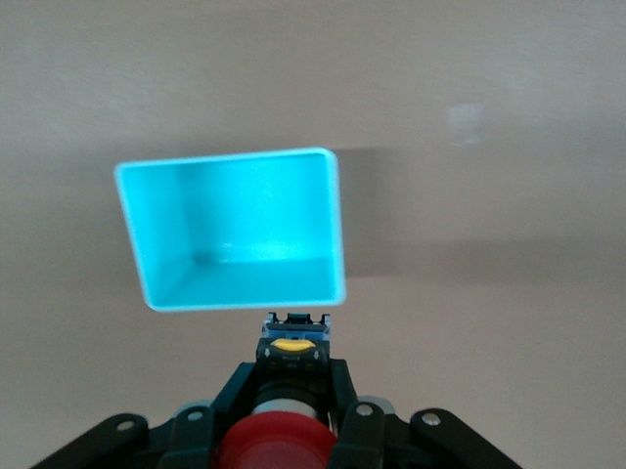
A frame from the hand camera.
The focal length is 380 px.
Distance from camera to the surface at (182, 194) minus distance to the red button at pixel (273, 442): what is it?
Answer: around 22.8cm
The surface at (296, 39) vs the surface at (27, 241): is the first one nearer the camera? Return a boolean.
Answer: true
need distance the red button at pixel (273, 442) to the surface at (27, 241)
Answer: around 36.1cm
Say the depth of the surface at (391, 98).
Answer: around 28.9cm
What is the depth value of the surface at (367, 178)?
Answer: around 30.9cm
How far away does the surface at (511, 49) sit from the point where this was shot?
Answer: around 27.4cm
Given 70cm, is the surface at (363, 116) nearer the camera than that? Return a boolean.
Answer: true
